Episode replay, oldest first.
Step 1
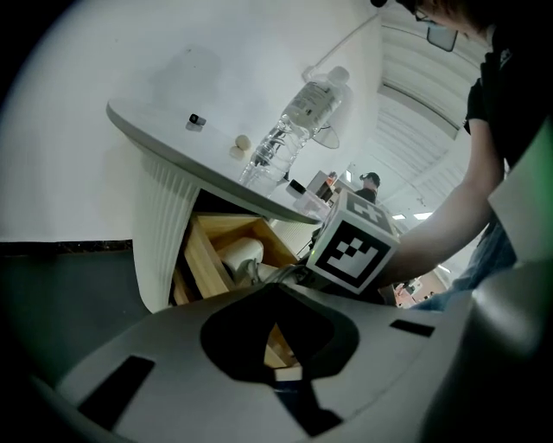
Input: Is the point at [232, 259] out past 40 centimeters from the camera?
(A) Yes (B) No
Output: B
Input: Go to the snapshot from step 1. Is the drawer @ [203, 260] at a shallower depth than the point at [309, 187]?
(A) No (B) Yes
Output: B
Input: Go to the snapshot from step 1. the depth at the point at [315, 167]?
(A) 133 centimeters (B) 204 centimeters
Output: A
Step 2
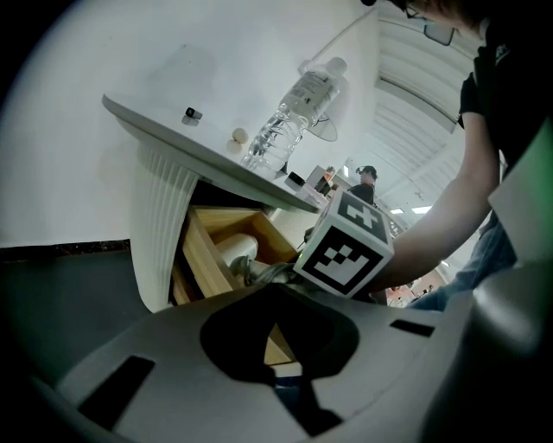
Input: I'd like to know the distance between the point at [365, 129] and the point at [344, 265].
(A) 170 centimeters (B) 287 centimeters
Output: B
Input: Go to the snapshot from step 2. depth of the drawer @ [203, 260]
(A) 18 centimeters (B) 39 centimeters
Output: A
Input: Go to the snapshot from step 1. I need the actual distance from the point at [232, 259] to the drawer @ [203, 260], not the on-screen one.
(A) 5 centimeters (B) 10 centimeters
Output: A
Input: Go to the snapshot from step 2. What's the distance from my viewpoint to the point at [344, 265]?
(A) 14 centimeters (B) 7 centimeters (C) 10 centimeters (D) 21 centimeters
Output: C
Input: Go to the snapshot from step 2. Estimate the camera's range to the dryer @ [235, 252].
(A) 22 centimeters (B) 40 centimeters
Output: A
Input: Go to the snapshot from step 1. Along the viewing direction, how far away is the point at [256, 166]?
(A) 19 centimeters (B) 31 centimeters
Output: A
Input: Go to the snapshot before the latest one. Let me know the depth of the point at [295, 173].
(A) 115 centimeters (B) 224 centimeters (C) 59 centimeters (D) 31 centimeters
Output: A
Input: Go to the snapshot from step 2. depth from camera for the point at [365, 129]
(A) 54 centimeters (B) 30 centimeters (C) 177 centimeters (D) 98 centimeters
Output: C
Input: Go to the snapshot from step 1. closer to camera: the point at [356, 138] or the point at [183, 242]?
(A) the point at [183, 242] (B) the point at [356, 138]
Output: A
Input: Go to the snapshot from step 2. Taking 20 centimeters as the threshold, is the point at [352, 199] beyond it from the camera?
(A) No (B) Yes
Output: A
